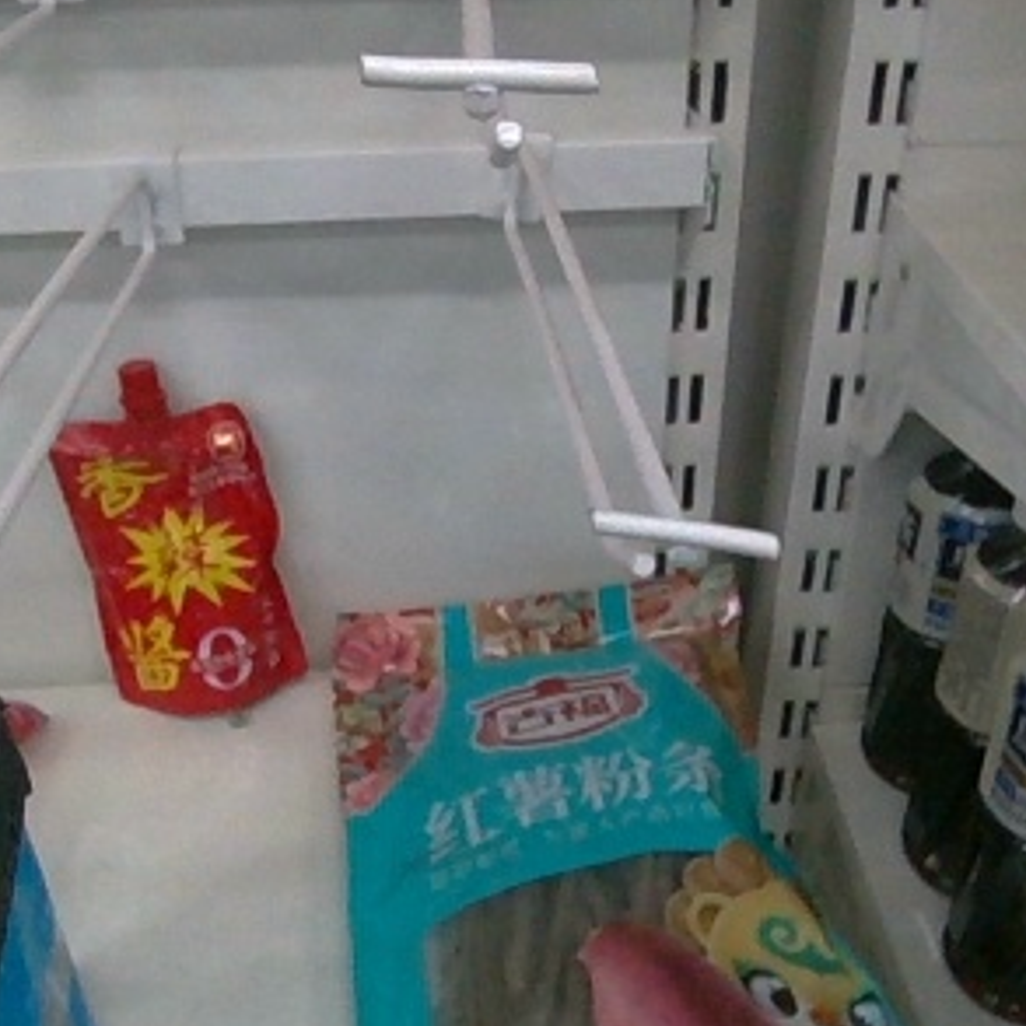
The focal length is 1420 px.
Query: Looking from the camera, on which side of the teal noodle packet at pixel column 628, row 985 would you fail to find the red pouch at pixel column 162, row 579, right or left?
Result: right
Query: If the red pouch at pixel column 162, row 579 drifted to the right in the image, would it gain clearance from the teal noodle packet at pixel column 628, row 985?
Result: no
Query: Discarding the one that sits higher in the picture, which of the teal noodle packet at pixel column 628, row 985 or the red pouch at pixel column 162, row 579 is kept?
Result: the teal noodle packet
